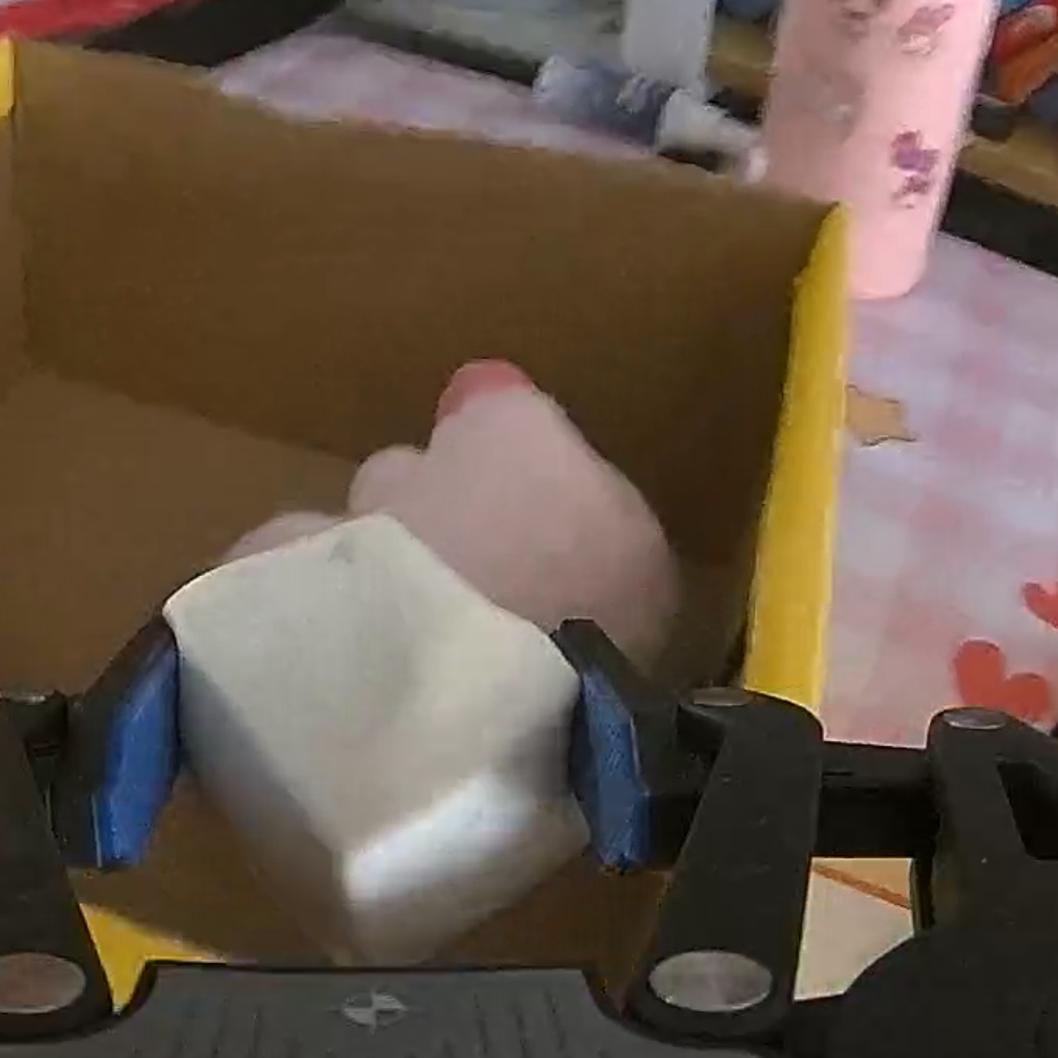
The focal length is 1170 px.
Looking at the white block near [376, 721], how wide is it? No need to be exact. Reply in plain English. It's about 4 centimetres across.
